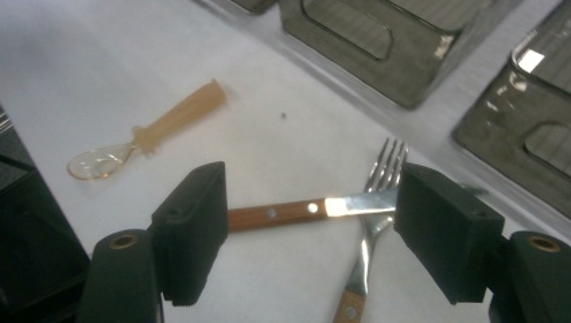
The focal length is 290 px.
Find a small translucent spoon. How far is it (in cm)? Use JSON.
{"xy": [100, 162], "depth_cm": 23.1}
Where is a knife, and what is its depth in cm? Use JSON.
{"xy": [377, 202], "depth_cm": 19.9}
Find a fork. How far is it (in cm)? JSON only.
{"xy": [383, 179], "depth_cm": 20.8}
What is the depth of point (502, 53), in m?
0.249
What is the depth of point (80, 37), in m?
0.297
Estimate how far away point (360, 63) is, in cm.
23.2
